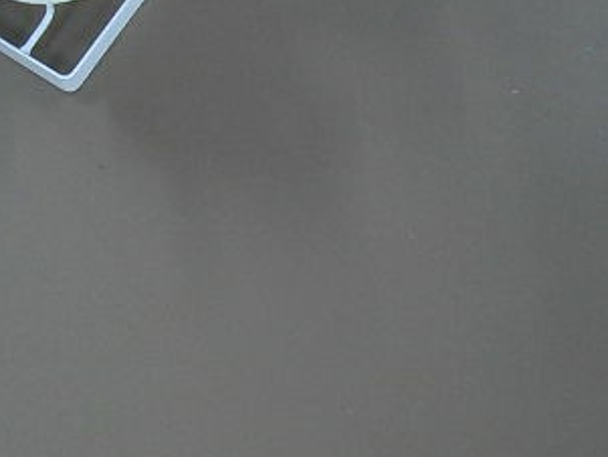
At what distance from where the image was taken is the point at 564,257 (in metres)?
0.451

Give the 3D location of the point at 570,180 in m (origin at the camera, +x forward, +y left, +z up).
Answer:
(0.463, -0.130, 0.023)

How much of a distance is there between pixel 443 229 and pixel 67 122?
0.611ft

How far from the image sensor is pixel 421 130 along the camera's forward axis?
18.34 inches

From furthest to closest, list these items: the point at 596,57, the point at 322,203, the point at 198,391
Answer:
the point at 596,57, the point at 322,203, the point at 198,391

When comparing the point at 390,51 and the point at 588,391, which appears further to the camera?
the point at 390,51

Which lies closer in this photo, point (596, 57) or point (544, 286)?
point (544, 286)

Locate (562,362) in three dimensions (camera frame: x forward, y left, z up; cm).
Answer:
(43.6, -12.1, -6.3)

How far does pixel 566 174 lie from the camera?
464 mm

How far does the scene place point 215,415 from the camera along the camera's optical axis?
1.371 feet

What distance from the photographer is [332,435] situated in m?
0.419

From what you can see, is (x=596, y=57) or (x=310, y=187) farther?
(x=596, y=57)

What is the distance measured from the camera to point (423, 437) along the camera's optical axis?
421 mm

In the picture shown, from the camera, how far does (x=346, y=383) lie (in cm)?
42.6

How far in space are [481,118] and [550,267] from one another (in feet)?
0.267

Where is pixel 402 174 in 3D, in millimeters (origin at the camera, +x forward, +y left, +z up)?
(458, -48, 25)

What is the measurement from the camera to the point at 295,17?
48.0cm

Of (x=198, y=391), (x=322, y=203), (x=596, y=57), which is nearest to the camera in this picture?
(x=198, y=391)

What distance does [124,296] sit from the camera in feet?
1.416

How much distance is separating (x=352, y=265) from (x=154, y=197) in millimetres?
99

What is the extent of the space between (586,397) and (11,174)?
0.946 feet

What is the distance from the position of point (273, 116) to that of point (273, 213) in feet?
0.161

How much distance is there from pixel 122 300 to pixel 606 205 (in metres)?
0.237
